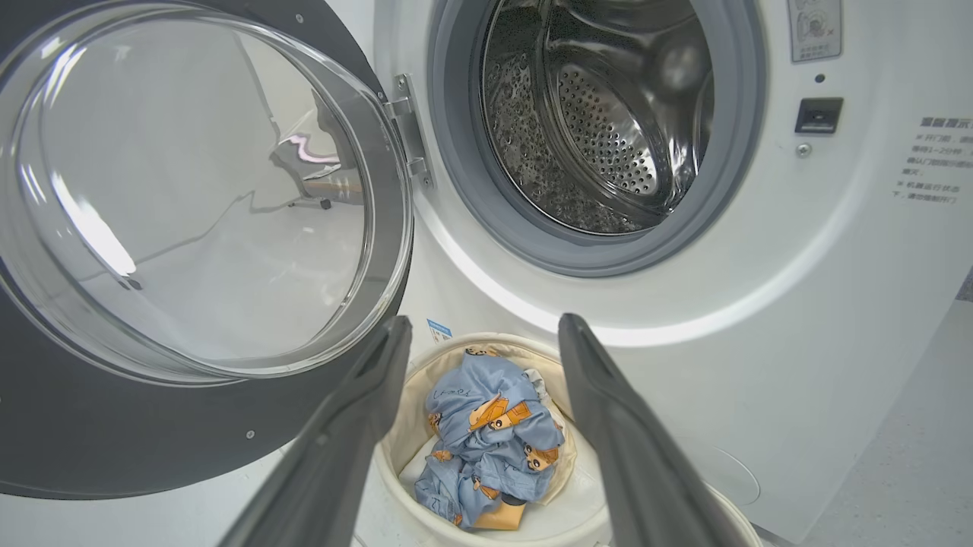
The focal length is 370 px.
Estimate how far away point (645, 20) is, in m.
0.538
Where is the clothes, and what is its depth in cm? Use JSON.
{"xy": [486, 432], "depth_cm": 39.8}
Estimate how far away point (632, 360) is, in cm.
40.0
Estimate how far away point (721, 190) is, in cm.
27.8
